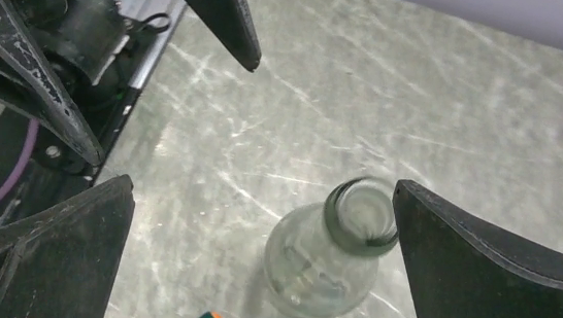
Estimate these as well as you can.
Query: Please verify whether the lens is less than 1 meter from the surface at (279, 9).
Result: Yes.
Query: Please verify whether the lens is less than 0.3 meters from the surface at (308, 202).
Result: No.
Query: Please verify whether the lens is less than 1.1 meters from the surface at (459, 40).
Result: Yes.
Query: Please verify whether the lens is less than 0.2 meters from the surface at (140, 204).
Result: No.
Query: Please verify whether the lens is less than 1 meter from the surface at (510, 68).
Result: Yes.
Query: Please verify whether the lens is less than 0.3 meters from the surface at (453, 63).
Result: No.
